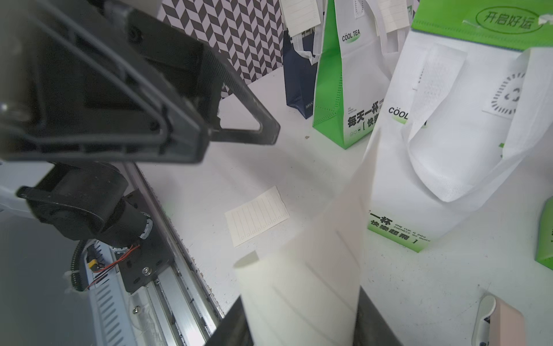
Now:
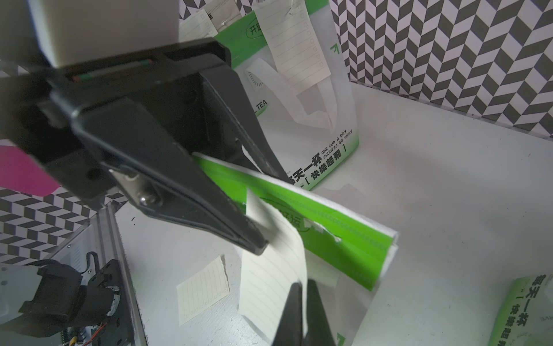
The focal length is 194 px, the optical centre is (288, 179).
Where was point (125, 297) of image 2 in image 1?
[157, 226]
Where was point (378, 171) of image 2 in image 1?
hidden
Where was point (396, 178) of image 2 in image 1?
hidden
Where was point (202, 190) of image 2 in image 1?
moved
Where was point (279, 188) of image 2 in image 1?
moved
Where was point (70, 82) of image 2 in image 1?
moved
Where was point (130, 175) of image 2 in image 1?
moved
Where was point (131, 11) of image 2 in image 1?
out of view
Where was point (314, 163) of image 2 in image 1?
[373, 110]
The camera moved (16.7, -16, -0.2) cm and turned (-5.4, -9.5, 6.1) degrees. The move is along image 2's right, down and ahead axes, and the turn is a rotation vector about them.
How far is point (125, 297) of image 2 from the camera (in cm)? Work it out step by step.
Same point in image 1: (157, 226)
Lens distortion: small, but non-square pixels can throw off triangulation
Depth by eye ≈ 39.2 cm
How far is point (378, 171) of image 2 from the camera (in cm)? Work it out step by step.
Same point in image 1: hidden, so can't triangulate
Depth by eye ≈ 37.7 cm
